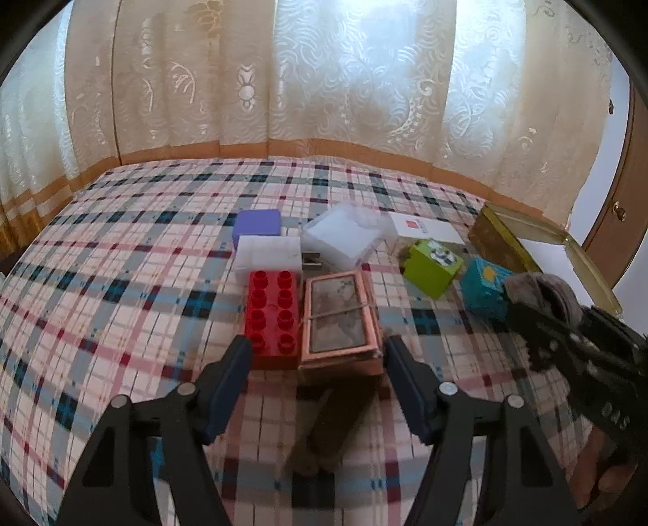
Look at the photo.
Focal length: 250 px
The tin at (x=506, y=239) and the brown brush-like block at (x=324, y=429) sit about 0.252 m from each other.
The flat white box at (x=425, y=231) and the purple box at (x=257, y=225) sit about 0.155 m from each other.
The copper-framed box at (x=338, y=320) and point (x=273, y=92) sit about 0.341 m from each other.
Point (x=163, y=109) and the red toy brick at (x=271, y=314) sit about 0.408 m from each other.
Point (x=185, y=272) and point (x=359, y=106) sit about 0.349 m from each other.
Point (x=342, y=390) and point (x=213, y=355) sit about 0.080 m from each other.
